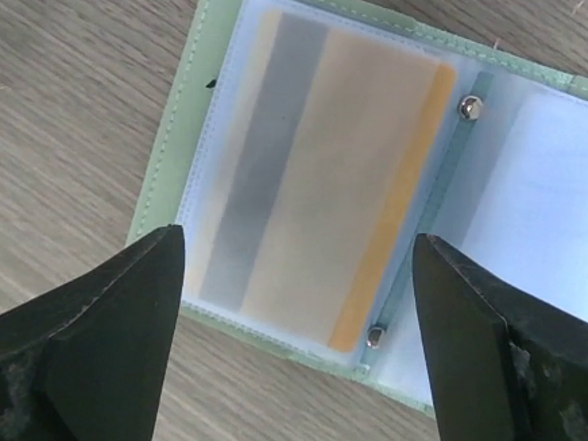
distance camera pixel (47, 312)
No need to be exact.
Pixel (47, 312) sits about 4 inches away.

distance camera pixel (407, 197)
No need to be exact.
Pixel (407, 197) sits about 6 inches away.

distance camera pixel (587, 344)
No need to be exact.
Pixel (587, 344) sits about 3 inches away.

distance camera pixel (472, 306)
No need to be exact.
Pixel (472, 306) sits about 4 inches away.

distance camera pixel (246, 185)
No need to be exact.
Pixel (246, 185) sits about 7 inches away.

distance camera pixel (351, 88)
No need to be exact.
Pixel (351, 88) sits about 6 inches away.

